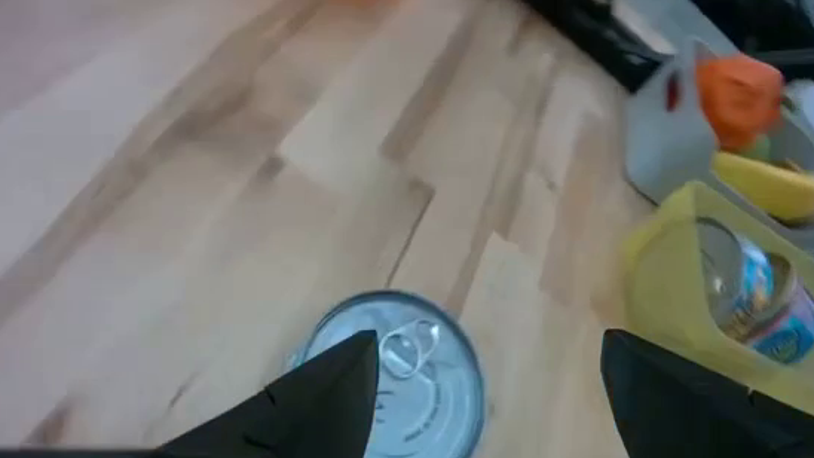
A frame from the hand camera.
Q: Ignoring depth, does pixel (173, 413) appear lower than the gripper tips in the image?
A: yes
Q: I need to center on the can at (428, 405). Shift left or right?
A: left
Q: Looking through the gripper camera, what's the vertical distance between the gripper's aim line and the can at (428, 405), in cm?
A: 7.3 down
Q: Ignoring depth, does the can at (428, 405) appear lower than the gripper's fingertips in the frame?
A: yes
